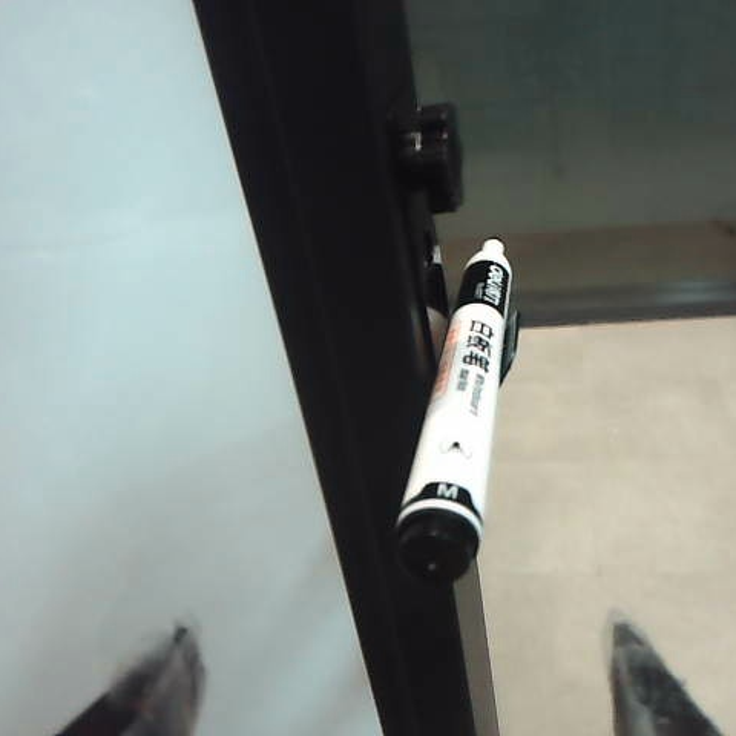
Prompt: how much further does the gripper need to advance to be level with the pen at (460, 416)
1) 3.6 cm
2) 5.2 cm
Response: 2)

